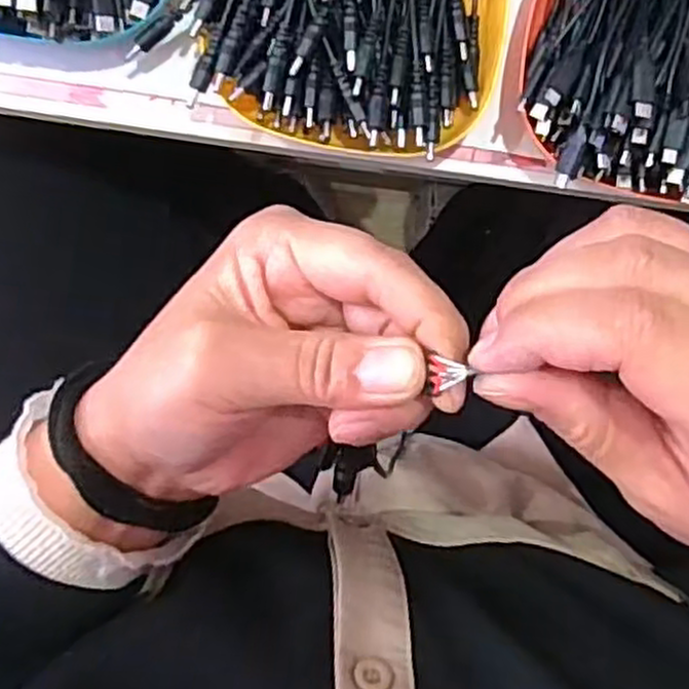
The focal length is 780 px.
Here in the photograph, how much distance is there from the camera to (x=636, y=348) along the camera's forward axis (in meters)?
0.16

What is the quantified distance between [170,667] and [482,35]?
0.30 metres

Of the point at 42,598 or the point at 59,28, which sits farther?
the point at 59,28

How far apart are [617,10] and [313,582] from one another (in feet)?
0.92

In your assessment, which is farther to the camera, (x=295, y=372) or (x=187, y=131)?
(x=187, y=131)

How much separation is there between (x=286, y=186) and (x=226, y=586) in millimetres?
611

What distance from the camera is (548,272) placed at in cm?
18.9

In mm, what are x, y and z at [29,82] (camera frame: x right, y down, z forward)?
(-151, -128, 374)

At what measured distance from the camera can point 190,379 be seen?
0.22m

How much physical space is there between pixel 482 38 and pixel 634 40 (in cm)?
7.3

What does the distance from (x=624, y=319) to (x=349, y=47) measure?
0.718ft

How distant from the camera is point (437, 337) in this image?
0.20 metres

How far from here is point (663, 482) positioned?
0.657 ft

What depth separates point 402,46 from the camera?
1.106 ft

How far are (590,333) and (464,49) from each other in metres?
0.23

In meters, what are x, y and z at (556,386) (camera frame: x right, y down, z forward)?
(0.053, 0.010, 0.191)

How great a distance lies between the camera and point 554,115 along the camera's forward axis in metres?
0.34

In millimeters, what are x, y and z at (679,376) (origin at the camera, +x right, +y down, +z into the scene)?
(72, 6, 163)

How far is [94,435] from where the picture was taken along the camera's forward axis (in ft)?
0.83

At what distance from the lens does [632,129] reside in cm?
32.8

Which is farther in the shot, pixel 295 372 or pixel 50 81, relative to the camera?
pixel 50 81

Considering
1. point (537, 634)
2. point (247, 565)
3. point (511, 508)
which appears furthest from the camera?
point (511, 508)

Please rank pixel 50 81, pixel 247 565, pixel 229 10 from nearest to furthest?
pixel 247 565, pixel 229 10, pixel 50 81
